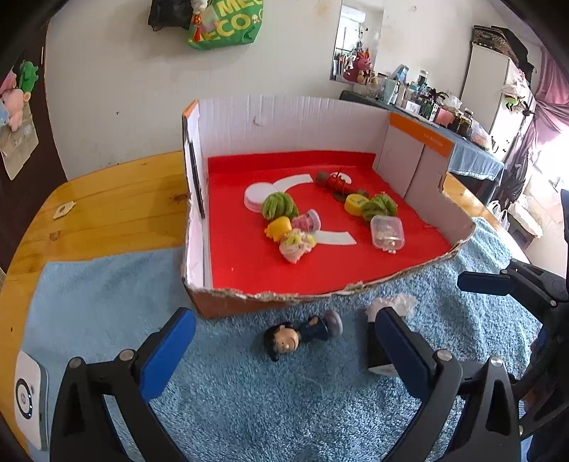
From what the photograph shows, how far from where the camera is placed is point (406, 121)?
234 millimetres

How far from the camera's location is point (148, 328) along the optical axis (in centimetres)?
13.2

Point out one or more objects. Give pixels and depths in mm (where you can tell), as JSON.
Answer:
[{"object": "low cardboard box", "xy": [270, 295], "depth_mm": 115}, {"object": "blue mat", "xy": [249, 398], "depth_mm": 110}, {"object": "small dark-haired figurine", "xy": [302, 336], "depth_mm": 134}, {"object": "clear plastic container", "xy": [387, 233]}]

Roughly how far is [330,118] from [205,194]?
0.193 metres

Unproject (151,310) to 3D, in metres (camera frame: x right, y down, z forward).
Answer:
(-0.103, 0.051, 0.142)

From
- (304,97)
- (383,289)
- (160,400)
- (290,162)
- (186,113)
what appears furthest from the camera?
(290,162)

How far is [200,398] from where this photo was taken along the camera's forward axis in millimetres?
106

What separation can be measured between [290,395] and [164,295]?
11.9 centimetres

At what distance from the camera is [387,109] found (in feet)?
2.604

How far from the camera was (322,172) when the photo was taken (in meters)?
0.267

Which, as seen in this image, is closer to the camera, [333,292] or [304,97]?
[333,292]

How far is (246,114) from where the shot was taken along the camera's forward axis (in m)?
0.229

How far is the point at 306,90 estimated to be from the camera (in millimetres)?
1021

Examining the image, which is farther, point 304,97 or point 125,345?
point 304,97

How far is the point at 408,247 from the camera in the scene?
204 millimetres

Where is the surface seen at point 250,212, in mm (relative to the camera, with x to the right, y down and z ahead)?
(-35, -34, 225)

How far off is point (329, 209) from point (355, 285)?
13.2 centimetres

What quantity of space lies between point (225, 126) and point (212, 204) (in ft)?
0.327
